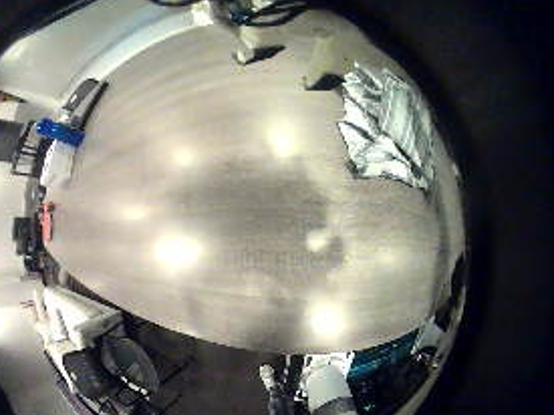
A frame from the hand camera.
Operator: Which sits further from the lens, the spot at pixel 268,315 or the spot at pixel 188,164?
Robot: It would be the spot at pixel 188,164.
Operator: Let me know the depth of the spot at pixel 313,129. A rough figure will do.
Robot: Close to 270 mm.
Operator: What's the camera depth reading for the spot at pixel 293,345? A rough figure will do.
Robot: Close to 193 mm.
